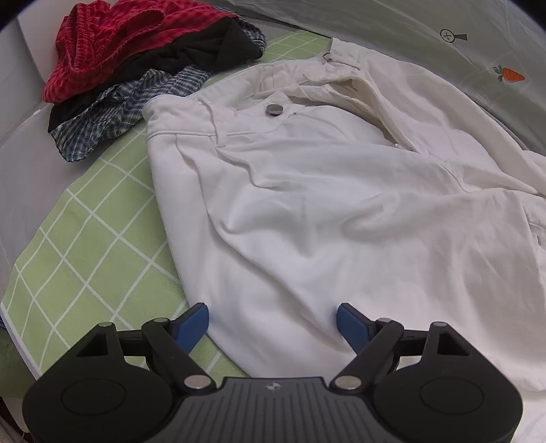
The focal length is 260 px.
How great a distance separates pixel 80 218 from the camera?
18.2 centimetres

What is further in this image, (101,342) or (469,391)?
(101,342)

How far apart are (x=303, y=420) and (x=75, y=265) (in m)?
0.208

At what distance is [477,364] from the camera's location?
52mm

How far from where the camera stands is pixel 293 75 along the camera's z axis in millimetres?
249

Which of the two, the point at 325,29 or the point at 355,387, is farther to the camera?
the point at 325,29

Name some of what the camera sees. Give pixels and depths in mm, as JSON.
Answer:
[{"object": "green checked sheet", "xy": [85, 258], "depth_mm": 169}]

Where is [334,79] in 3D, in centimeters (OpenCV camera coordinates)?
(6.6, -17.2, 23.3)

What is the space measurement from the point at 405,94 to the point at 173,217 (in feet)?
0.974

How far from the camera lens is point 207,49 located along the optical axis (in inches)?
10.13

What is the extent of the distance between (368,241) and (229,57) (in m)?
0.287

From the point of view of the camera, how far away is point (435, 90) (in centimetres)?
24.1

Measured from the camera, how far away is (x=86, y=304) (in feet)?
0.509

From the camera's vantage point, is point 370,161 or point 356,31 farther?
point 356,31

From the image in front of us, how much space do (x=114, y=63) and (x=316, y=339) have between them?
35.0 centimetres

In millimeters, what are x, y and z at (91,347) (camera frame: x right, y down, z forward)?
(-64, 38, 69)

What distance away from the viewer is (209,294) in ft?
0.481

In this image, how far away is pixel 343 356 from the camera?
0.129 metres
